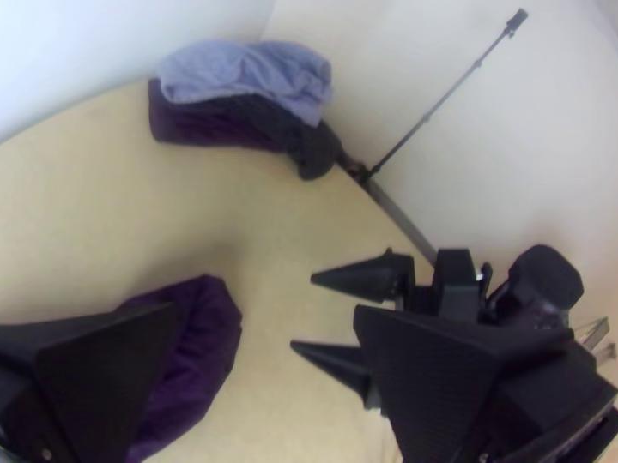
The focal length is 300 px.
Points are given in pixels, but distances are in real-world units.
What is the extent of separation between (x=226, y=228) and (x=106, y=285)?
0.562ft

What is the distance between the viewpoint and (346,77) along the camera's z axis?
1241 millimetres

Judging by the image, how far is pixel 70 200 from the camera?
281 millimetres

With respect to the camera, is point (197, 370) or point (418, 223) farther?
point (418, 223)

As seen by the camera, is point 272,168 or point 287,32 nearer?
point 272,168

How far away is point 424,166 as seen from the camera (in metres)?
1.195

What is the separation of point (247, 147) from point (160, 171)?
0.150 metres

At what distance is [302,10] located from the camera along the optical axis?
803 millimetres

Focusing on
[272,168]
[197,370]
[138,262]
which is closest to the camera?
[197,370]

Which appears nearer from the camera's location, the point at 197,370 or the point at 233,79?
the point at 197,370

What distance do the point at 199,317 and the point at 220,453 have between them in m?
0.156

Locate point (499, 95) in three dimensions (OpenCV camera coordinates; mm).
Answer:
(719, -491, 841)

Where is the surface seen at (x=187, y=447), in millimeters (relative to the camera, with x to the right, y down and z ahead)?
(-115, 223, 225)

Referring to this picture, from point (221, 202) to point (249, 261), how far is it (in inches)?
3.62

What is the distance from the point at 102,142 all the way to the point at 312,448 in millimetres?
503

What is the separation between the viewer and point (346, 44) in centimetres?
114.4

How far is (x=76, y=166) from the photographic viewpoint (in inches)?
11.97

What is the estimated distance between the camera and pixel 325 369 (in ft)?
0.717

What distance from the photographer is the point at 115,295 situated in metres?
0.266

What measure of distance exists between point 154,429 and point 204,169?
0.347 metres

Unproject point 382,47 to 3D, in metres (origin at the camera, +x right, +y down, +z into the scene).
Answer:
(0.346, -0.789, 1.080)

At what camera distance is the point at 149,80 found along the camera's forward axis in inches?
17.54

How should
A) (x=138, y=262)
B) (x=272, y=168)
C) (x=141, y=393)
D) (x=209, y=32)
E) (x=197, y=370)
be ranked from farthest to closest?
1. (x=209, y=32)
2. (x=272, y=168)
3. (x=138, y=262)
4. (x=197, y=370)
5. (x=141, y=393)
